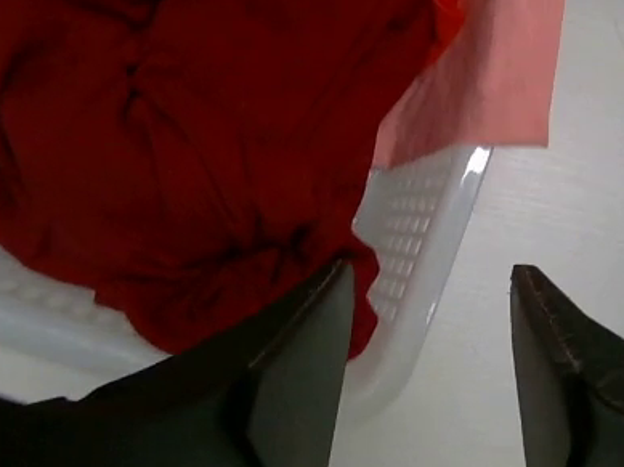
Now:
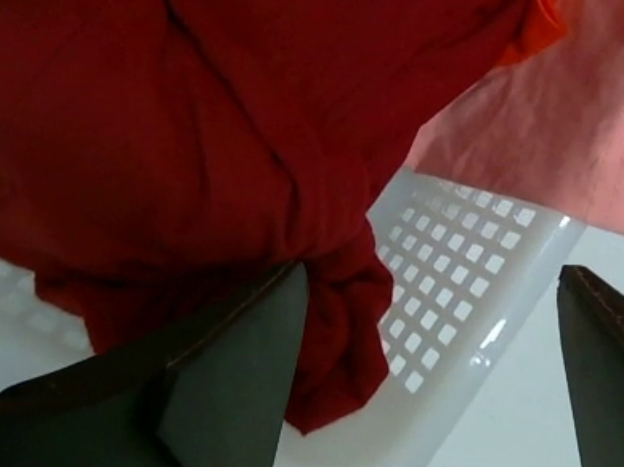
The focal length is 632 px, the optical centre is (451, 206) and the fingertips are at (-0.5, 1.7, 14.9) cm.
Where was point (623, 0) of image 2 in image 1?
out of view
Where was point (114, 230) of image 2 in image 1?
[131, 239]
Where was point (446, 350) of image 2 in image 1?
[409, 280]
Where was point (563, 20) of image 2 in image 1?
[462, 9]
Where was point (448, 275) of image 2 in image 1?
[410, 228]
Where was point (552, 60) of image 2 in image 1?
[459, 41]
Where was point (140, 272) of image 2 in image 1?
[154, 266]
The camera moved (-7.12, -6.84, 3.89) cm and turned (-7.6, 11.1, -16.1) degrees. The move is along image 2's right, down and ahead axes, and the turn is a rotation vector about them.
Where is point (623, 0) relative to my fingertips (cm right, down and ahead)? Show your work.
In image 1: out of view, so can't triangulate
Depth ≈ 25.1 cm
Right of the camera = (x - centre x) * depth / focal length = (623 - 451) * 25.1 / 632 = 6.8 cm
Down from the camera = (y - centre y) * depth / focal length = (0 - 206) * 25.1 / 632 = -8.2 cm
Offset = (right, down, depth) - fingertips = (6.8, -8.2, 25.1) - (-0.5, 1.7, 14.9) = (7.3, -9.9, 10.2) cm
Between the fingers? no
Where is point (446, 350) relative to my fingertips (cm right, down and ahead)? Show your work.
In image 1: (409, 280)
Lens distortion: small
Without the rotation = (409, 280) rotated by (7.6, -11.1, 16.1) degrees = (277, 165)
Parallax in y = 165 - 350 = -185 px
Pixels from centre = 165 - 206 = -41 px
Depth = (focal length * move down - pixels from centre * move ahead) / parallax = (632 * (-6.84) - (-41) * 3.89) / (-185) = (-4322.88 - (-159.49)) / (-185) = -4163.39 / (-185) = 22.5 cm
Right of the camera = (x - centre x) * depth / focal length = (446 - 451) * 22.5 / 632 = -0.2 cm
Down from the camera = (y - centre y) * depth / focal length = (350 - 206) * 22.5 / 632 = 5.1 cm
Offset = (right, down, depth) - fingertips = (-0.2, 5.1, 22.5) - (-0.5, 1.7, 14.9) = (0.3, 3.4, 7.6) cm
Between the fingers? no
